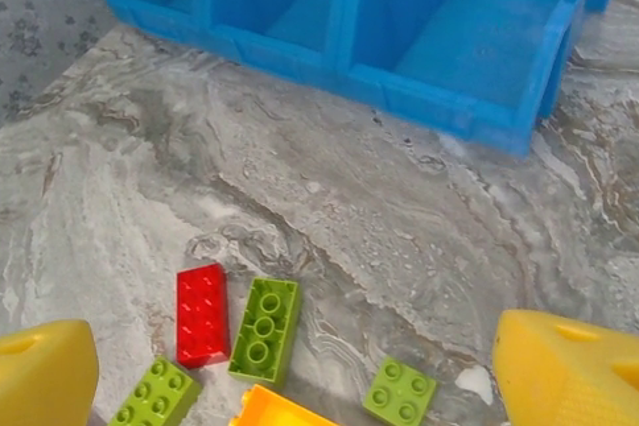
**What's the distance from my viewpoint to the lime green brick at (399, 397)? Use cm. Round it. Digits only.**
29

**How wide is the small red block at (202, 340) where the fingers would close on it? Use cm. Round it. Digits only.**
3

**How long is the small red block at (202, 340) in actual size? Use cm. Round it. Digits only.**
7

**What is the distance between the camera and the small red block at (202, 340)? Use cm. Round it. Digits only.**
33

